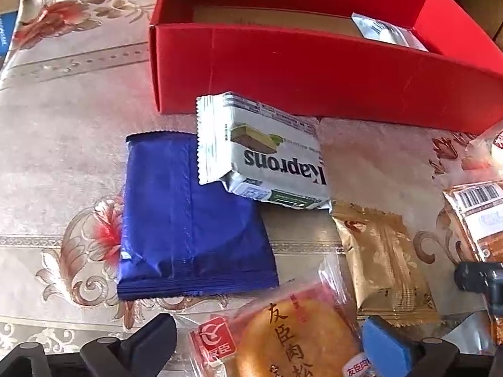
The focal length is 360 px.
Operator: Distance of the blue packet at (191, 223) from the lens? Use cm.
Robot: 17.6 cm
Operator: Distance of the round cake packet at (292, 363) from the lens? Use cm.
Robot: 14.1 cm
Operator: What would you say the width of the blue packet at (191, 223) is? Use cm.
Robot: 7.1 cm
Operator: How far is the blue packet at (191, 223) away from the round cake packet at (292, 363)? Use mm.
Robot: 84 mm
